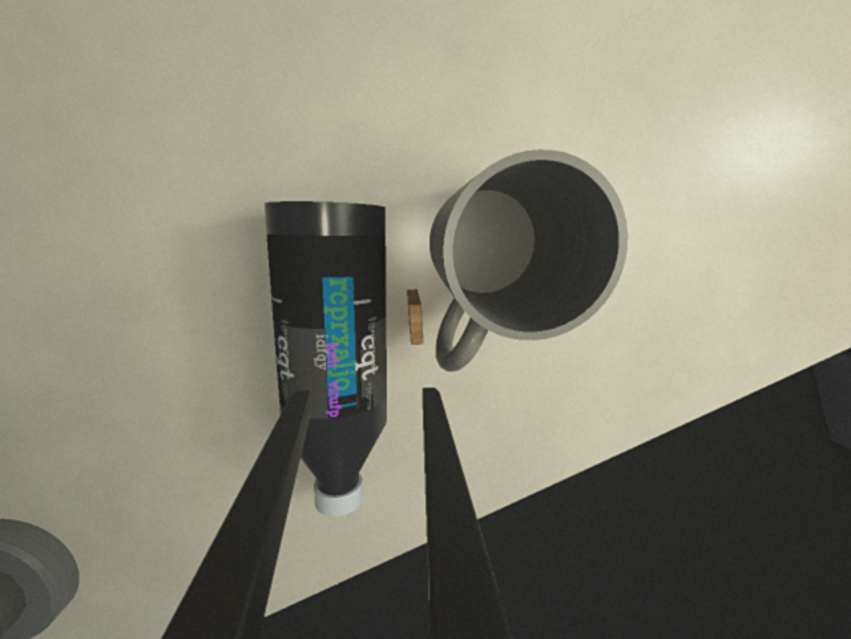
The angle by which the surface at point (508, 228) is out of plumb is 90 deg.
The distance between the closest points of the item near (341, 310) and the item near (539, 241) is 0.025 metres.
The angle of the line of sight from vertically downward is 14 deg.
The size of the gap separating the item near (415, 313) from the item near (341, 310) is 0.012 metres.
